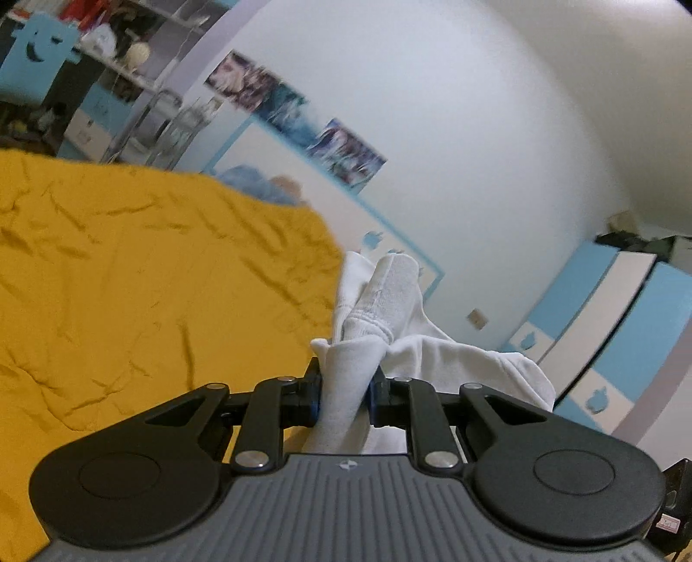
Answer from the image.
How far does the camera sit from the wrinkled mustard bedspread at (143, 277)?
49 cm
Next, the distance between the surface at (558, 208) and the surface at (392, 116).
135 cm
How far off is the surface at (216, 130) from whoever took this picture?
168 cm
